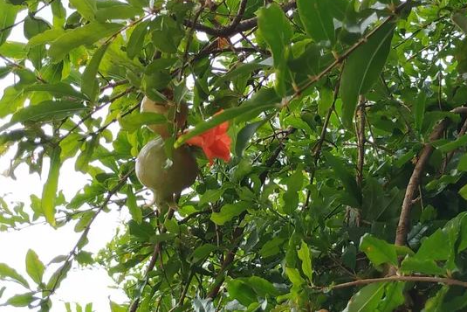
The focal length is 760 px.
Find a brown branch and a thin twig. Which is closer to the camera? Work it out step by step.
Brown branch: at (238, 228), depth ≈ 102.3 cm
Thin twig: at (322, 140), depth ≈ 90.9 cm
Compare the depths: 90.9 < 102.3
Closer: thin twig
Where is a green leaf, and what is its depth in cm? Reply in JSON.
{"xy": [364, 69], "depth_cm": 54.5}
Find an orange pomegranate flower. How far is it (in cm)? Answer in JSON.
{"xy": [214, 142], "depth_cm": 72.1}
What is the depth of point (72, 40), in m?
0.66
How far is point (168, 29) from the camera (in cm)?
67.9
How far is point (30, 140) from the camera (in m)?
0.73
